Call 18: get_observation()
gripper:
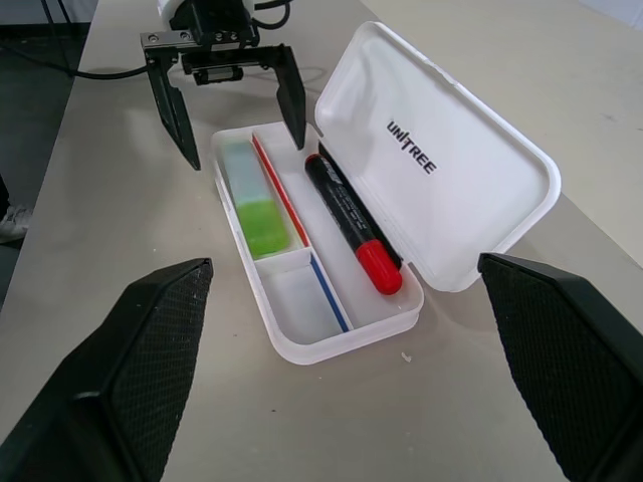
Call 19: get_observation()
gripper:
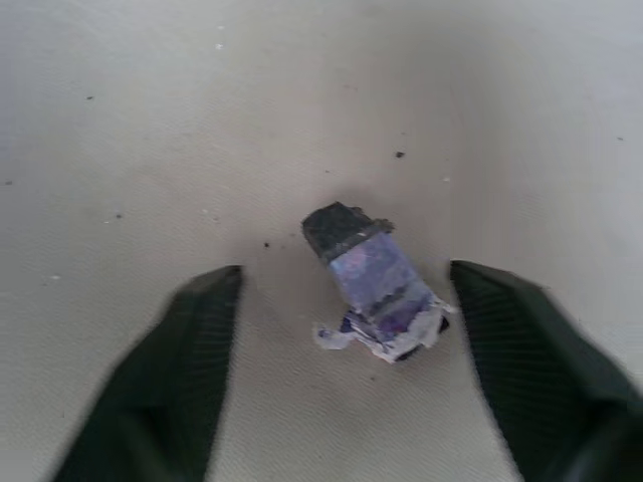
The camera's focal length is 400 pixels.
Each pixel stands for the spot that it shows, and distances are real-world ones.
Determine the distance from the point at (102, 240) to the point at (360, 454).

8.3 cm

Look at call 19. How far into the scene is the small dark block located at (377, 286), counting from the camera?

9.2 cm

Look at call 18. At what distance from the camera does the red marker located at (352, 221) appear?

25.2 cm

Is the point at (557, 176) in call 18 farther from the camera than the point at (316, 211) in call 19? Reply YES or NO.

YES

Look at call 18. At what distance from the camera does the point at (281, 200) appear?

27.5 cm

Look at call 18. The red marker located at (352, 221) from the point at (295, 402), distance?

11.4 cm

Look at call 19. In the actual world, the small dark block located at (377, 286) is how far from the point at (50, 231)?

8.5 cm

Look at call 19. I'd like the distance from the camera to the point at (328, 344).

9.6 cm

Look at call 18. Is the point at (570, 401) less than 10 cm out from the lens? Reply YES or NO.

YES

